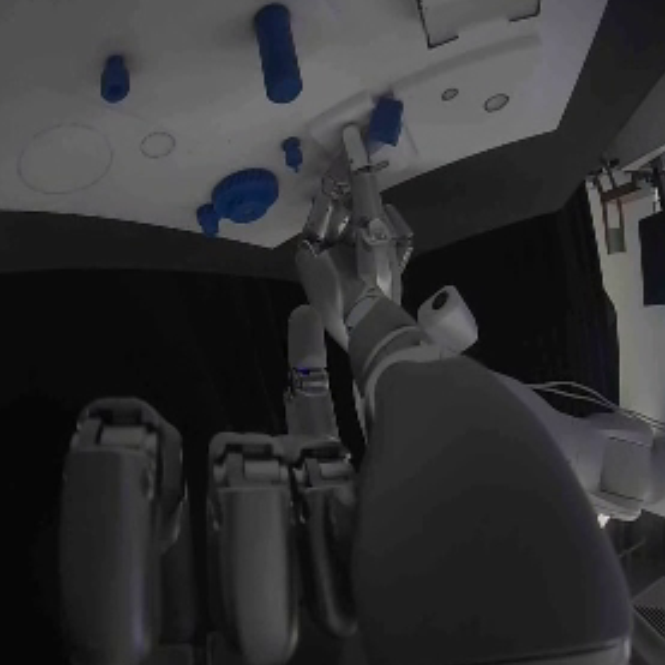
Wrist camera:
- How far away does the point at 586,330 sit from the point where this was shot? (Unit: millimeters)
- 1442 mm.
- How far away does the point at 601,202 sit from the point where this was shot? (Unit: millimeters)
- 2653 mm.
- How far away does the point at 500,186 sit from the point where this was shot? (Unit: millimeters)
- 462 mm.
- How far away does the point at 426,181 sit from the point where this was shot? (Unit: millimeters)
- 399 mm.
